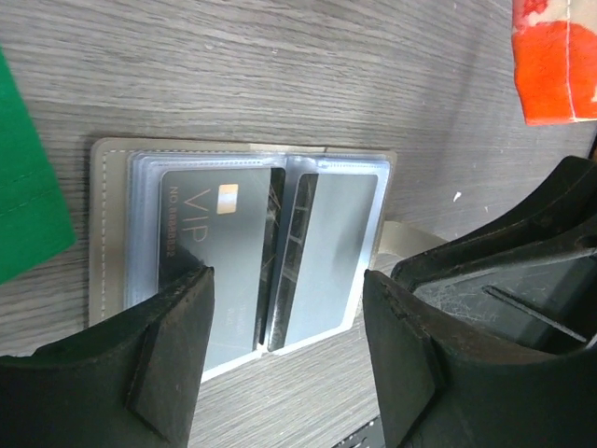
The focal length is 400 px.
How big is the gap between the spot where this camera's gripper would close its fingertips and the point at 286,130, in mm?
62

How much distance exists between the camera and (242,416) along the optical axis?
0.216m

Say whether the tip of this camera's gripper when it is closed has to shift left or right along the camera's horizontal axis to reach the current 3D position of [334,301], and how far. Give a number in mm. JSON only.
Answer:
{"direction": "right", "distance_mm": 23}

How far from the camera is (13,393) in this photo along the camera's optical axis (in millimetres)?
46

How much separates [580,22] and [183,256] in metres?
0.137

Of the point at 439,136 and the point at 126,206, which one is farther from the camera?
the point at 439,136

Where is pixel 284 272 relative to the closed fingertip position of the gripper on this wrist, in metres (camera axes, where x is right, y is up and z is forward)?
(-0.002, -0.003, 0.033)

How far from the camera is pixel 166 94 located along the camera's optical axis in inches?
5.15

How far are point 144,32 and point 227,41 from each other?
0.096ft

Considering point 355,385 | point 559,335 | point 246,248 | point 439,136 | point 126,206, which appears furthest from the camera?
point 355,385

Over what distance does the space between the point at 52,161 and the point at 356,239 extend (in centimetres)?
14.0

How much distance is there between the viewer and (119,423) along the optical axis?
68 mm

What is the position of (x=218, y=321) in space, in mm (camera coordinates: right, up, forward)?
(-33, -41, 167)

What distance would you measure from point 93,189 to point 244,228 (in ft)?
0.188

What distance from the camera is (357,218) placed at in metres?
0.204

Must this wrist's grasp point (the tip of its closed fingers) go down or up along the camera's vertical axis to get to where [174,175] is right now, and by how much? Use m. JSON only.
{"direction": "up", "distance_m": 0.035}

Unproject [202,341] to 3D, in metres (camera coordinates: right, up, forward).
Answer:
(-0.031, -0.038, 0.131)

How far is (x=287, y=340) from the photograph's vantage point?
19.7 cm

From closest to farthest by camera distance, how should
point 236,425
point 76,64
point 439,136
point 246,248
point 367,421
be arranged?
point 76,64, point 246,248, point 236,425, point 439,136, point 367,421

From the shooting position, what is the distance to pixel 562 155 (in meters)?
0.452

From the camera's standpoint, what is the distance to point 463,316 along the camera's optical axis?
0.190 meters

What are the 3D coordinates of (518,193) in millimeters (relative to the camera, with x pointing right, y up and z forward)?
(213, 29, 393)

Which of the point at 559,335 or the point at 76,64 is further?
the point at 559,335

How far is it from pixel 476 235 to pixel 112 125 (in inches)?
7.01

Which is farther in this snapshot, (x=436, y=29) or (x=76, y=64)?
(x=436, y=29)

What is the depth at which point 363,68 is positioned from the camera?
190mm

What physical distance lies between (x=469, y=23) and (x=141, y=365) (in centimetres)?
25.5
